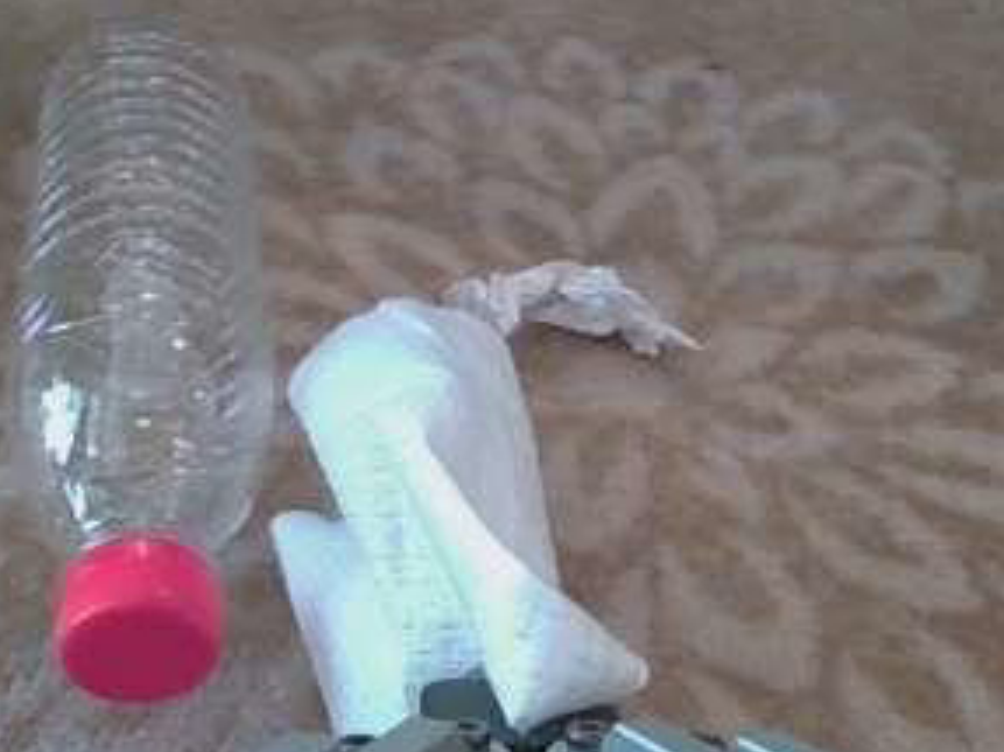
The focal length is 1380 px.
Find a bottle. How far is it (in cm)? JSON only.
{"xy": [145, 341], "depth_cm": 31.2}
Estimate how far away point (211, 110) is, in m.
0.38
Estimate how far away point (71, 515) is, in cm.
27.7
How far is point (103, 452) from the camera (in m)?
0.29
